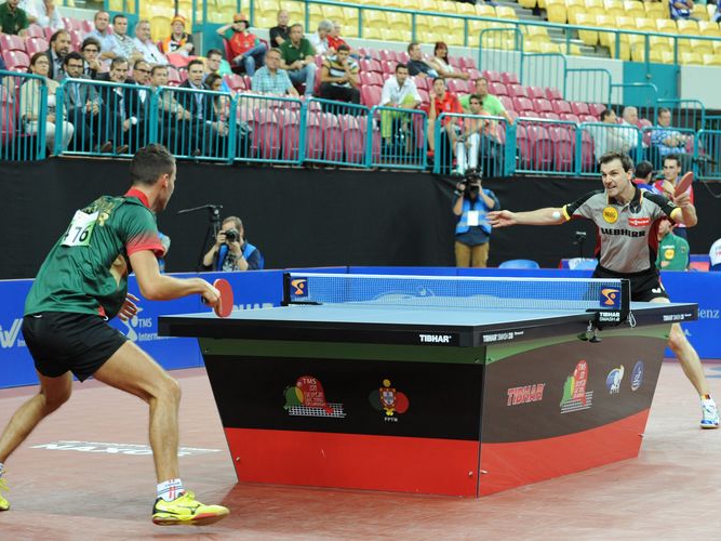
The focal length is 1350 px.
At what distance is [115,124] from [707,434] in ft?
26.6

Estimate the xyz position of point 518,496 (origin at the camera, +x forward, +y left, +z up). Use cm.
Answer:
(758, -88, -126)

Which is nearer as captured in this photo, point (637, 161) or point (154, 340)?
point (154, 340)

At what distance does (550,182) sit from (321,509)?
1468 centimetres

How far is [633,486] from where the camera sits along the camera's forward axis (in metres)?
7.96

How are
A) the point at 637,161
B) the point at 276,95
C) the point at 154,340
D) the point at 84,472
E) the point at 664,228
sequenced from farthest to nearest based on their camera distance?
1. the point at 637,161
2. the point at 276,95
3. the point at 154,340
4. the point at 664,228
5. the point at 84,472

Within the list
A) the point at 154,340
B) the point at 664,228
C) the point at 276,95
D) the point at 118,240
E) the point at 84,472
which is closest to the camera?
the point at 118,240

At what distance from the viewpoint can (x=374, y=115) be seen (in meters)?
19.1

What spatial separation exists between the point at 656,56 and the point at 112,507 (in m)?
23.0

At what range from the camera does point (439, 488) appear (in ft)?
24.7

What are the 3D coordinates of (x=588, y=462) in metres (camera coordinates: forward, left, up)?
(8.59, -1.45, -1.22)

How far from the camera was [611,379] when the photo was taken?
876 centimetres

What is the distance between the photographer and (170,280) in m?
6.50

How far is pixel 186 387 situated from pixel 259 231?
16.5 ft

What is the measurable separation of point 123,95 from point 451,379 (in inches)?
358

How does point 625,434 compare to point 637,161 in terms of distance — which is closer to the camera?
point 625,434

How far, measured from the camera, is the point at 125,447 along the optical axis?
9.39m

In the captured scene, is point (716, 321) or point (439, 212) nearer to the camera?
point (716, 321)

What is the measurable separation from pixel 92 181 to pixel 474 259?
6.04m

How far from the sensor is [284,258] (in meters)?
18.0

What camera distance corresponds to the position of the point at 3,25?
1654 cm

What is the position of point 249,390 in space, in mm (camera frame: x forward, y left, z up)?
(7817, 642, -689)

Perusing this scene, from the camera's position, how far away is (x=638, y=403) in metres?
9.20
